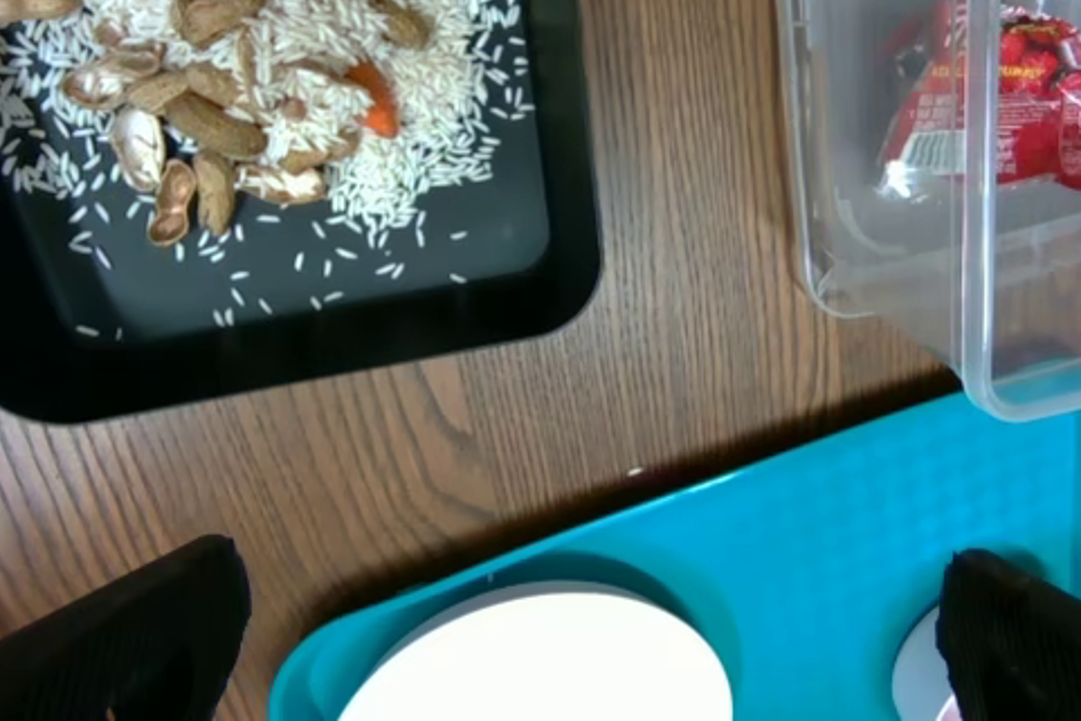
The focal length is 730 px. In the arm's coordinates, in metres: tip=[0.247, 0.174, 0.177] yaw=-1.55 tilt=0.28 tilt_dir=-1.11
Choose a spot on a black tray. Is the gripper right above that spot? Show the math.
Black tray: at (16, 293)
Spot straight below the gripper: (464, 248)
Error right in the picture ≈ -0.140 m
Error up in the picture ≈ -0.004 m
Picture right, in the arm's axes = (cos(yaw), sin(yaw)) = (cos(-1.55), sin(-1.55)) = (0.021, -1.000)
Picture up, in the arm's axes = (-sin(yaw), cos(yaw)) = (1.000, 0.021)
Move = error right * picture right + error up * picture up = -0.140 * (0.021, -1.000) + (-0.004) * (1.000, 0.021) = (-0.007, 0.140) m
Goal = tip + move = (0.247, 0.174) + (-0.007, 0.140) = (0.240, 0.314) m
Length of the move = sqrt((-0.007)^2 + 0.140^2) = 0.140 m
Lined up (within 0.02 m)? 0.140 >= 0.02, so no
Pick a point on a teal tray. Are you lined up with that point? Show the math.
Teal tray: at (789, 553)
Spot straight below the gripper: (464, 248)
Error right in the picture ≈ 0.145 m
Error up in the picture ≈ -0.156 m
Picture right, in the arm's axes = (cos(yaw), sin(yaw)) = (cos(-1.55), sin(-1.55)) = (0.021, -1.000)
Picture up, in the arm's axes = (-sin(yaw), cos(yaw)) = (1.000, 0.021)
Move = error right * picture right + error up * picture up = 0.145 * (0.021, -1.000) + (-0.156) * (1.000, 0.021) = (-0.153, -0.148) m
Goal = tip + move = (0.247, 0.174) + (-0.153, -0.148) = (0.094, 0.026) m
Length of the move = sqrt((-0.153)^2 + (-0.148)^2) = 0.213 m
Lined up (within 0.02 m)? 0.213 >= 0.02, so no
